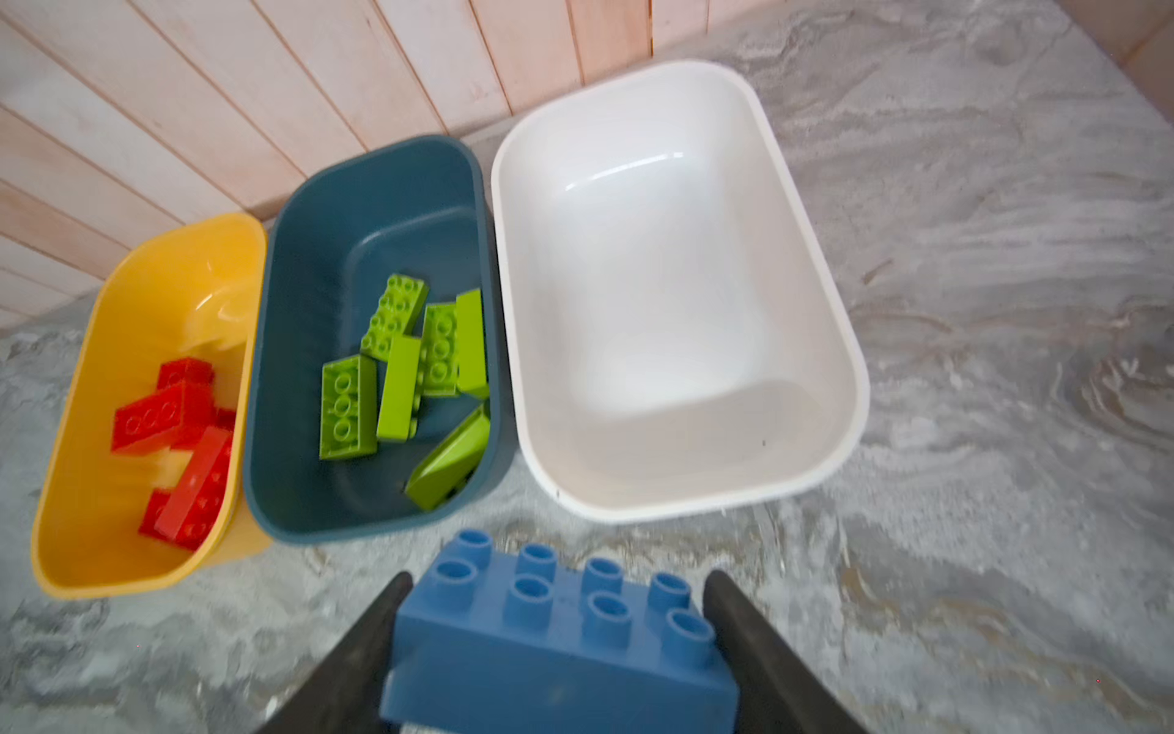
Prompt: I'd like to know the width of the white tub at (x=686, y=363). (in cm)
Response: 16.6 cm or so.

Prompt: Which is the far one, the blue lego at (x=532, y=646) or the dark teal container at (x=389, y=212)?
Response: The dark teal container lies farther out.

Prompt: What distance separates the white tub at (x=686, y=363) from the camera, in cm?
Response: Roughly 27.0 cm from the viewpoint.

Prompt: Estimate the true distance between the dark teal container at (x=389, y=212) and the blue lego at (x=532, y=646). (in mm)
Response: Approximately 352 mm.

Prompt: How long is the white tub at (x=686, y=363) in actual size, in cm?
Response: Maybe 25.0 cm.

